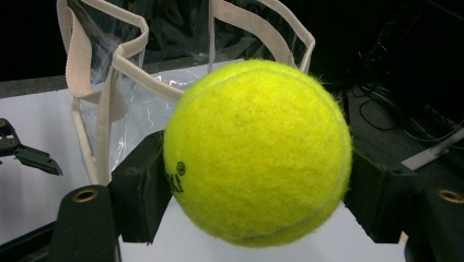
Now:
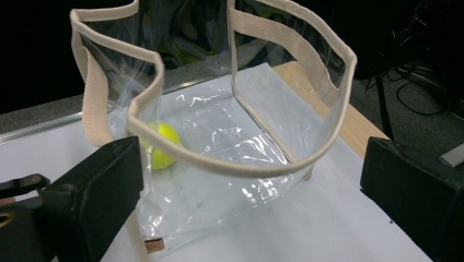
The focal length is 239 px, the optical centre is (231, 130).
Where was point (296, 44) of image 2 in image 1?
[267, 33]
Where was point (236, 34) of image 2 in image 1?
[216, 21]
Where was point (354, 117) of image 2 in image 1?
hidden
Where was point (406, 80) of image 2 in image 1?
[368, 97]
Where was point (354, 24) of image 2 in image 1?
[325, 41]
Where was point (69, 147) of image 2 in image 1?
[39, 115]
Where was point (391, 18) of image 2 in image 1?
[358, 39]
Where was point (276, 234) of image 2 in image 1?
hidden
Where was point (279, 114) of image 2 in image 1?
hidden
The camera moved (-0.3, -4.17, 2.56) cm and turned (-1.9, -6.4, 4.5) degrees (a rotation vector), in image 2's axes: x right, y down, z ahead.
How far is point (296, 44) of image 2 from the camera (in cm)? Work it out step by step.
Match in image 1: (267, 33)
Lens distortion: small
With the camera's turn undone = (267, 33) rotated by (1.9, 6.4, -4.5) degrees = (287, 18)
Disparity in y = 18 - 44 = -26 px
Pixels from centre = 18 - 130 = -112 px
Depth = (focal length * move down - pixels from centre * move ahead) / disparity = (239 * (-4.17) - (-112) * 2.56) / (-26) = (-996.63 - (-286.72)) / (-26) = -709.91 / (-26) = 27.3 cm
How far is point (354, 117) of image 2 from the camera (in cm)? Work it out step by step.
Match in image 1: hidden, so can't triangulate
Estimated depth ~ 45.9 cm
